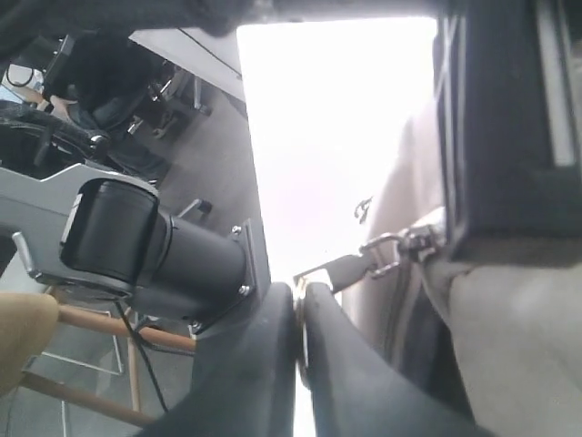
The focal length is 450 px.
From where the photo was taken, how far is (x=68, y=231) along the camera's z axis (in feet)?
1.122

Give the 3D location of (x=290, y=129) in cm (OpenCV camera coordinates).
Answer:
(0.1, -7.6, 48.7)

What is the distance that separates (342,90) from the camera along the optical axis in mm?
445

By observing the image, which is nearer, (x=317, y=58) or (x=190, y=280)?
(x=190, y=280)

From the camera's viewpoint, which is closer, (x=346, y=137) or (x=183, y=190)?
(x=346, y=137)

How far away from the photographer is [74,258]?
1.092ft

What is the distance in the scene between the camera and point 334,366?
7.8 cm

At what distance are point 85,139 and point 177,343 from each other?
1365 mm

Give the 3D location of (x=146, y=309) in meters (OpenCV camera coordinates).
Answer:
(-0.128, 0.099, 0.404)

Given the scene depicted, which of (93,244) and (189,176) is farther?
(189,176)

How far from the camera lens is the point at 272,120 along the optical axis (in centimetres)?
52.5

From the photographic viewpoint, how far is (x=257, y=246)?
1.424 ft

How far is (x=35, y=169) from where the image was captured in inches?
67.86

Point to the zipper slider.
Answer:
(396, 250)

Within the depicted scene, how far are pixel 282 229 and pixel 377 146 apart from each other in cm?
12.2

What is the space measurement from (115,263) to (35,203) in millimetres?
74

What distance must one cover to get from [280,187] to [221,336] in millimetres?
155

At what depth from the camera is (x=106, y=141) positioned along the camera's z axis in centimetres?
231.3
